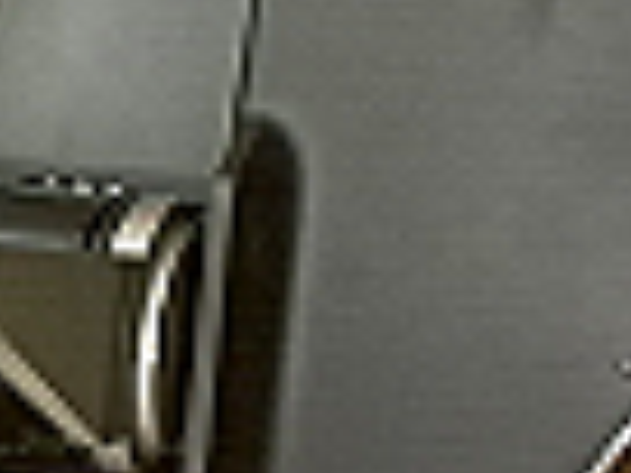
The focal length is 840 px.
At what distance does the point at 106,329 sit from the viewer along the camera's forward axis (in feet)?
1.052

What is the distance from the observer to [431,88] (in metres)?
0.420

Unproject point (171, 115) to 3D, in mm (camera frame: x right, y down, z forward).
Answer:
(-79, -66, 453)

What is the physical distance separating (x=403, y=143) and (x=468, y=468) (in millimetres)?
154

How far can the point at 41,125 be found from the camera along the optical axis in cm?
47.0

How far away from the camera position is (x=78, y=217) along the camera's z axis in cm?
35.9

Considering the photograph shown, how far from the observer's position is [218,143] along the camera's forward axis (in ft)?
1.472

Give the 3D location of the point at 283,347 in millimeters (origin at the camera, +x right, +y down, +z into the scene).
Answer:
(-17, 53, 409)

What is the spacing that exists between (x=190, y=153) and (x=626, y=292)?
0.220 metres

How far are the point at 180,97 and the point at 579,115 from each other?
20.0 centimetres

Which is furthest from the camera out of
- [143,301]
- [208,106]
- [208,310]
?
[208,106]

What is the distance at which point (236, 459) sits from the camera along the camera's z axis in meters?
0.403

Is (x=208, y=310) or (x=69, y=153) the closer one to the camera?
(x=208, y=310)

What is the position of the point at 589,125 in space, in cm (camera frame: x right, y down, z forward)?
(12.5, -5.3, 41.4)

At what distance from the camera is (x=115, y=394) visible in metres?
0.327

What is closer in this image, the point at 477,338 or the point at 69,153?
the point at 477,338

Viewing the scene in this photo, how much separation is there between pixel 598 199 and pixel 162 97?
225 millimetres

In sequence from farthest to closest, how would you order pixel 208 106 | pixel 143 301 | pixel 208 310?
pixel 208 106 → pixel 208 310 → pixel 143 301

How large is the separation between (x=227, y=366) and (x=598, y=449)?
0.169 meters

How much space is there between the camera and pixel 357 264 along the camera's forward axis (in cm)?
41.4

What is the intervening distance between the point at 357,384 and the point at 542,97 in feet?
0.531

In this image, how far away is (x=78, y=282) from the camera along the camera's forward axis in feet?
0.999

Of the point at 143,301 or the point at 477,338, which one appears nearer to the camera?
the point at 143,301
